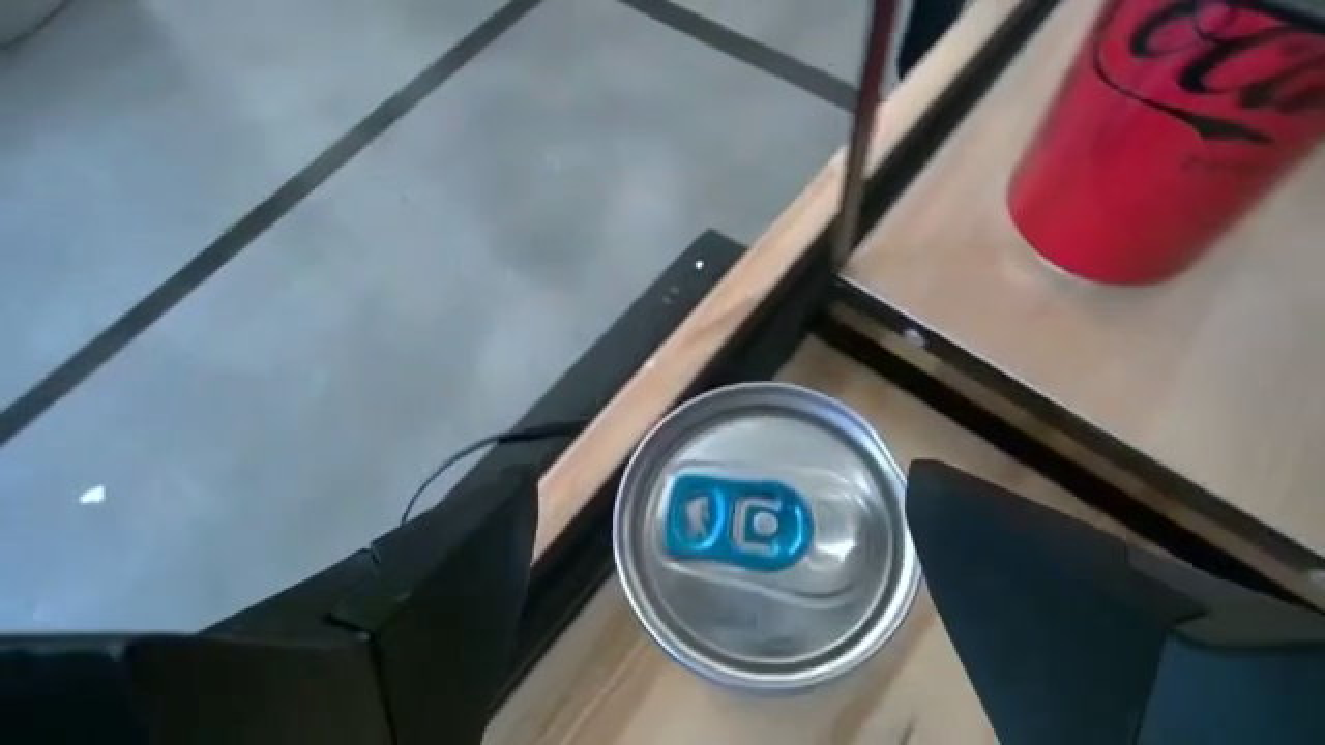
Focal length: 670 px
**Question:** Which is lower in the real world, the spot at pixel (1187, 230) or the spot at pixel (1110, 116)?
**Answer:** the spot at pixel (1187, 230)

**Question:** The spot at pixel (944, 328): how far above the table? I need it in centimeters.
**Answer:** 0.0 centimetres

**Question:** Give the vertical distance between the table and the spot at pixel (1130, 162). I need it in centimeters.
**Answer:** 4.9 centimetres

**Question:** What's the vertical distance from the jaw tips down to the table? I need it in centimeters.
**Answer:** 9.6 centimetres

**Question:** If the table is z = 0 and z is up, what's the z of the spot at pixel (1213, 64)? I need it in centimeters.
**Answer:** 8.2 centimetres

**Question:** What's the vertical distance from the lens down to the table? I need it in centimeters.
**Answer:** 20.4 centimetres

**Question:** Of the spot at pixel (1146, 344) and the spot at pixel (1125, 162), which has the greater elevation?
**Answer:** the spot at pixel (1125, 162)

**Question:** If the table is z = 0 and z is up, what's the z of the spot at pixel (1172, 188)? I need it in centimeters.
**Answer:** 4.6 centimetres

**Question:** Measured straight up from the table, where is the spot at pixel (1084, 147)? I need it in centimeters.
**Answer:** 4.4 centimetres

